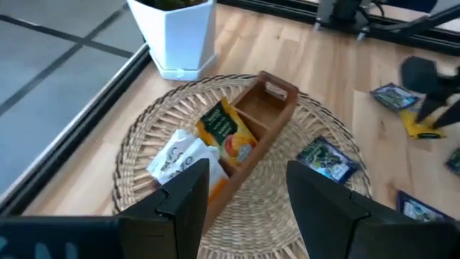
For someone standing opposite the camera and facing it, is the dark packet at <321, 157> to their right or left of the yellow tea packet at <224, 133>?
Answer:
left
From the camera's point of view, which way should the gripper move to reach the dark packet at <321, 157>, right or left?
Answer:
right
